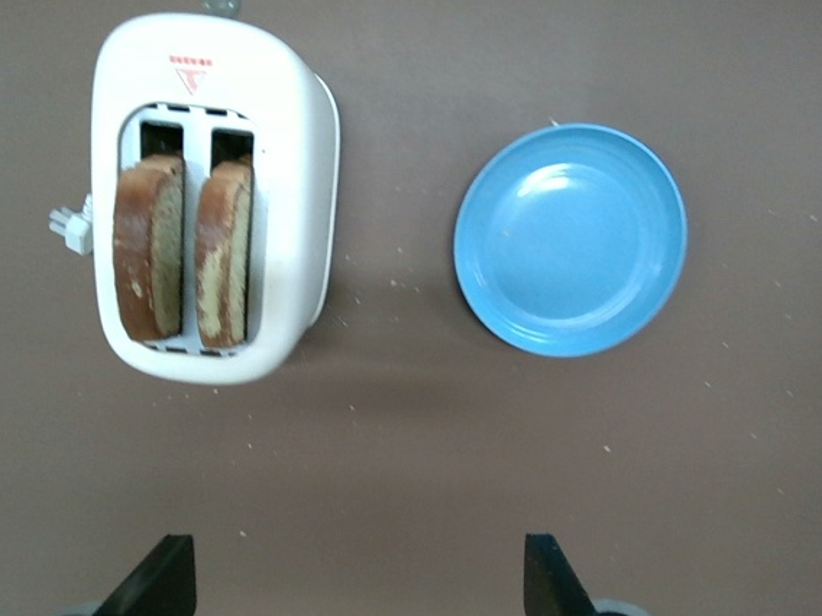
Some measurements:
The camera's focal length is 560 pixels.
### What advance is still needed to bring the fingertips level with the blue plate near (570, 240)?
about 34.4 cm

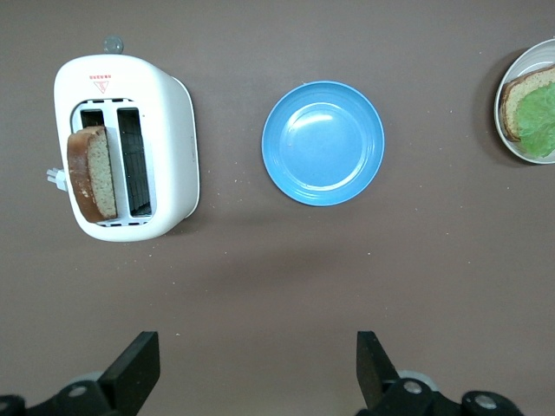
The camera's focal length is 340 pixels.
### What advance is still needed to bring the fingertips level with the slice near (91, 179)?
about 19.2 cm

